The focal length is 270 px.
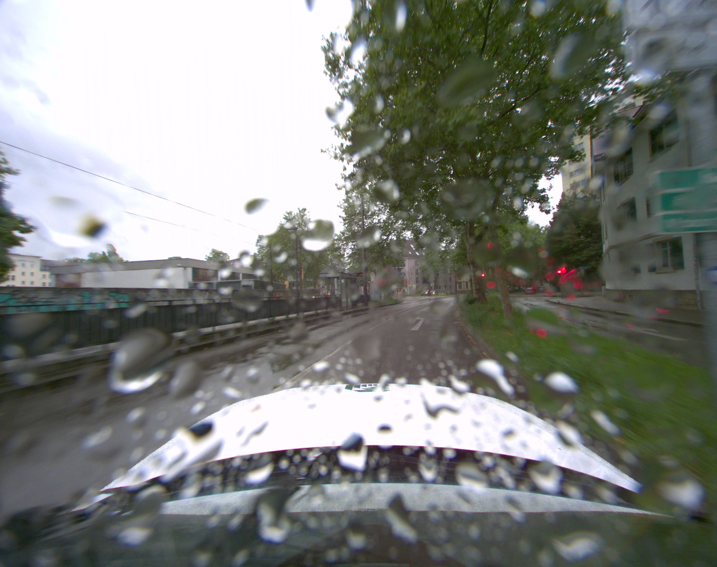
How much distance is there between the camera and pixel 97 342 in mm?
5940

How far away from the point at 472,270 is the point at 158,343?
578 inches

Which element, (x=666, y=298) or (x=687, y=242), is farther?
(x=666, y=298)

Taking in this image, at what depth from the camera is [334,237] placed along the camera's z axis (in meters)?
33.8

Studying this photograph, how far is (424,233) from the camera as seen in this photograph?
26.0 m

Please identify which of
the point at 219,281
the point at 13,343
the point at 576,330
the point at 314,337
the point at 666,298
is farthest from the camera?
the point at 219,281

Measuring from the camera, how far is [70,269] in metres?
26.8

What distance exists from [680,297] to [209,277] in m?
34.7

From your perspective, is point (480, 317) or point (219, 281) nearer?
point (480, 317)

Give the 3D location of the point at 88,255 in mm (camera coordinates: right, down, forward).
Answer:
(-43985, -4130, 42875)

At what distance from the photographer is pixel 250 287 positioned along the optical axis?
80.1ft

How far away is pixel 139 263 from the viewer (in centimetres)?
2576

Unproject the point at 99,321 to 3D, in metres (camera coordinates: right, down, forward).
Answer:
(-5.44, 0.81, 5.52)

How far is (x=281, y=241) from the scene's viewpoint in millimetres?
49923

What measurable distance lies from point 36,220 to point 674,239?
35230 millimetres

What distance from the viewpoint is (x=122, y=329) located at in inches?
233

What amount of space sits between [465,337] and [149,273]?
29508 mm

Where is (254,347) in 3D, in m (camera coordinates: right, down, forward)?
(-4.11, 2.42, 10.12)

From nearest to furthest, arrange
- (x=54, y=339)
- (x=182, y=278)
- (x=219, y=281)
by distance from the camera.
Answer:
(x=54, y=339) → (x=182, y=278) → (x=219, y=281)

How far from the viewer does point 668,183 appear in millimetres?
2601

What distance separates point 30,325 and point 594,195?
27.6ft

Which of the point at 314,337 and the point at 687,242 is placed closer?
the point at 314,337

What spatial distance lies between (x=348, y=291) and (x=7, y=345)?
16.7 meters
